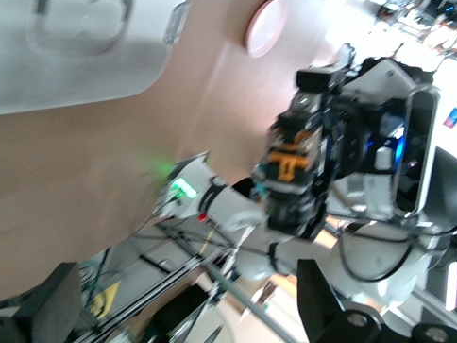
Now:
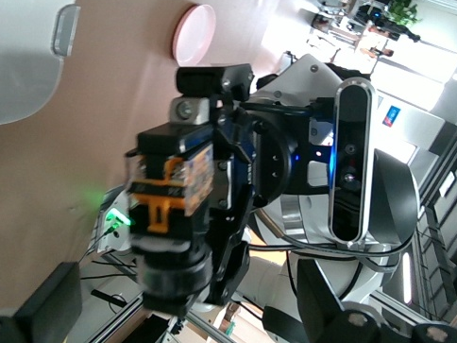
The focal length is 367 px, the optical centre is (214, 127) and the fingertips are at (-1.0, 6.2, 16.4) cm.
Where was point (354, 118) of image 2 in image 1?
[421, 118]
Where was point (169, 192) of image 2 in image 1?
[296, 154]
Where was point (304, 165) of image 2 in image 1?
[373, 152]
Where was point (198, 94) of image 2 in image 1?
[312, 90]
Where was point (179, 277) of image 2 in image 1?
[291, 212]
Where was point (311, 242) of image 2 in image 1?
[370, 218]
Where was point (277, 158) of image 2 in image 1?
[354, 142]
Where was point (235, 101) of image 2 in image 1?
[331, 96]
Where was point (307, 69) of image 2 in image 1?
[384, 73]
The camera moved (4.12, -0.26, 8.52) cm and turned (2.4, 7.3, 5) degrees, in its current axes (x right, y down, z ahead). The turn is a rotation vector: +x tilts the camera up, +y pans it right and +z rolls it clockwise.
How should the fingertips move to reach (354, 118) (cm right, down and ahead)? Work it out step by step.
In image 1: (421, 118)
Lens distortion: small
Without the rotation = (421, 118) rotated by (-2.4, -7.3, -5) degrees = (362, 118)
Shift in x = 362 - 354 = 8 px, too small to triangulate
Depth by eye: about 24.4 cm
Right of the camera = (x - centre x) * depth / focal length = (354 - 214) * 24.4 / 367 = 9.3 cm
Down from the camera = (y - centre y) * depth / focal length = (118 - 127) * 24.4 / 367 = -0.6 cm
From the fingertips = (right, down, depth) - fingertips = (9.3, -0.6, 24.4) - (-1.0, 6.2, 16.4) = (10.3, -6.8, 8.0) cm
Between the fingers? no
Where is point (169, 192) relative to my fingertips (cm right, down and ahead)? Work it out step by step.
In image 1: (296, 154)
Lens distortion: small
Without the rotation = (296, 154) rotated by (-2.4, -7.3, -5) degrees = (251, 164)
Shift in x = 251 - 169 = 82 px
Pixels from centre = 251 - 214 = 37 px
Depth = (focal length * move right - pixels from centre * move ahead) / shift = (367 * 4.12 - 37 * 8.52) / 82 = (1512.04 - 315.24) / 82 = 1196.8 / 82 = 14.6 cm
Right of the camera = (x - centre x) * depth / focal length = (169 - 214) * 14.6 / 367 = -1.8 cm
Down from the camera = (y - centre y) * depth / focal length = (192 - 127) * 14.6 / 367 = 2.6 cm
From the fingertips = (right, down, depth) - fingertips = (-1.8, 2.6, 14.6) - (-1.0, 6.2, 16.4) = (-0.8, -3.6, -1.8) cm
Between the fingers? no
